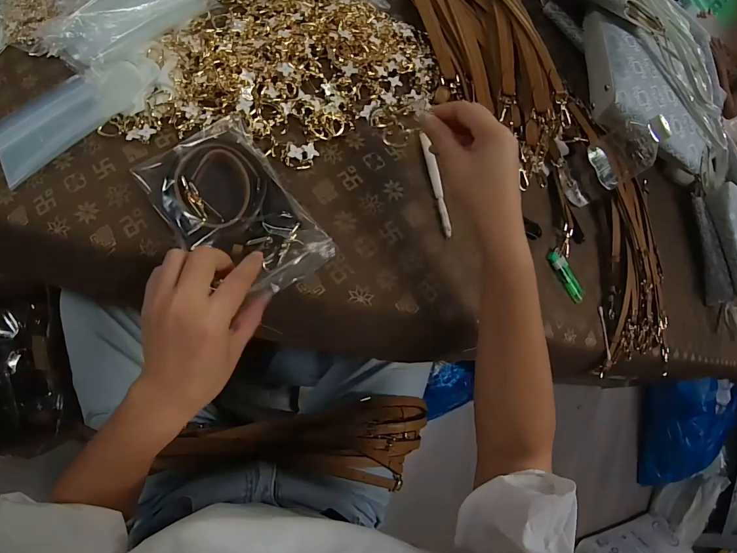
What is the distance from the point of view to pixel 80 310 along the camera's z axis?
43.2cm

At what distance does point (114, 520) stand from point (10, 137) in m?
0.374

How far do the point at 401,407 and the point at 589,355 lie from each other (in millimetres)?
262

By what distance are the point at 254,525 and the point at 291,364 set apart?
0.477 metres

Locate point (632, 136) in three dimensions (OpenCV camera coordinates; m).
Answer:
(0.325, -0.151, 0.383)

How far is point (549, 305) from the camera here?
17.62 inches

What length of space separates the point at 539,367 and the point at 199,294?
0.890ft

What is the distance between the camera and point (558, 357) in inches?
17.52

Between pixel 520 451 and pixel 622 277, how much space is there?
0.317 metres

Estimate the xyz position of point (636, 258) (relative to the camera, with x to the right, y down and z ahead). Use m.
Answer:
(0.396, -0.016, 0.492)

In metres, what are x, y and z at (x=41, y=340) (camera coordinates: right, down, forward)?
(-0.507, 0.115, 0.478)

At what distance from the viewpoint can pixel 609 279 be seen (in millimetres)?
493

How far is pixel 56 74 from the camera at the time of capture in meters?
0.296

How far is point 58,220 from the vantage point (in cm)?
27.3

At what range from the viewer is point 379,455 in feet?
1.635

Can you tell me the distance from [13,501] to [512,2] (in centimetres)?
77.8

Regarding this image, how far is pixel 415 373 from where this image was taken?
0.569 metres

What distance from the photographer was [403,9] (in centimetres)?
48.6
